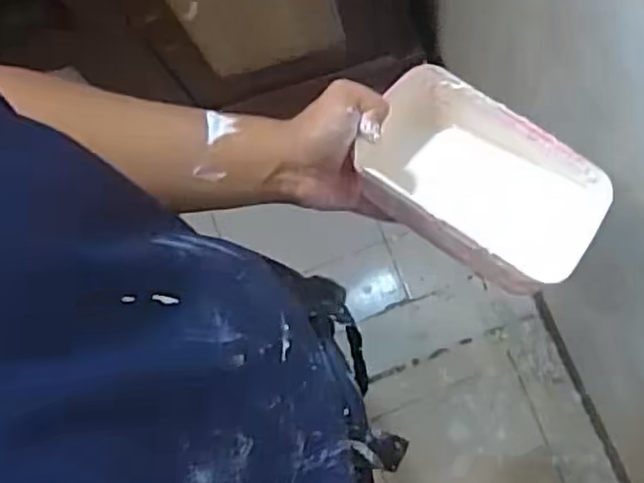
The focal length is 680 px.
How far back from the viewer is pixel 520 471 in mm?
1199

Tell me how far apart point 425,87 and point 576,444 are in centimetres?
89.4

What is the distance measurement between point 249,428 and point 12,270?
128 millimetres

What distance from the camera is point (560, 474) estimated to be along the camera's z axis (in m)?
1.18

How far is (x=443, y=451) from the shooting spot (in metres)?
1.23

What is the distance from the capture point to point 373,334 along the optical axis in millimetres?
1306

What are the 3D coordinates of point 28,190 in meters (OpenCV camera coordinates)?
(-0.101, -0.020, 0.274)

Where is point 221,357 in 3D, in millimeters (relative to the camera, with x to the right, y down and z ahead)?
(-42, 51, 331)

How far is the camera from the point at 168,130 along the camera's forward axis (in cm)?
47.0

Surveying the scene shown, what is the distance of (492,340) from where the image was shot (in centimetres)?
126.3

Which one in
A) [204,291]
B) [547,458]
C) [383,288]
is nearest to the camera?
[204,291]

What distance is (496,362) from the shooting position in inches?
49.51

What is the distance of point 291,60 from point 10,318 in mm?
900

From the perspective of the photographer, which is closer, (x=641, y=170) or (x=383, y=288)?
(x=641, y=170)

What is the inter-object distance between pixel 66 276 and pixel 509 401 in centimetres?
109.5

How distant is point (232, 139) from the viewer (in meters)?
0.47

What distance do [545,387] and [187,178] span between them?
37.60 inches

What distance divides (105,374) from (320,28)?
869 millimetres

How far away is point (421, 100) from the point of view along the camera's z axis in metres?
0.53

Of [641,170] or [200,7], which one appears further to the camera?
[200,7]

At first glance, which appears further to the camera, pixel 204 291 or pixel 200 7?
pixel 200 7

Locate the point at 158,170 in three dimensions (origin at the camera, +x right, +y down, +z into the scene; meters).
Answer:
(-0.100, -0.047, 0.470)

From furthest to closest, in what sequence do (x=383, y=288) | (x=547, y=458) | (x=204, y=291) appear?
(x=383, y=288), (x=547, y=458), (x=204, y=291)
